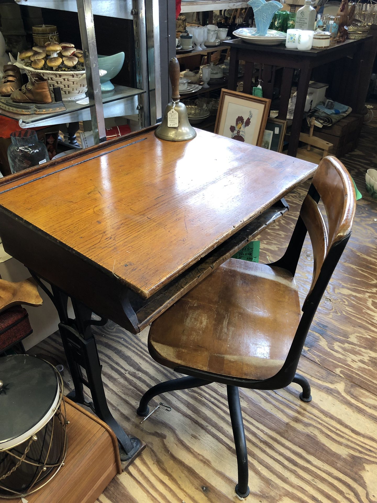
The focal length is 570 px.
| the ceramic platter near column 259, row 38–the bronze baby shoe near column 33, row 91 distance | 1.80 m. |
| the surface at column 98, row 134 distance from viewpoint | 2.01 m. |
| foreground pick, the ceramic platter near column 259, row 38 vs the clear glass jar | The clear glass jar. |
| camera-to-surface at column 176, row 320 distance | 1.72 m. |
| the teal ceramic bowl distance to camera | 2.05 m. |
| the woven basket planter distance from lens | 1.94 m. |
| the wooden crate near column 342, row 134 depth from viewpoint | 3.77 m. |
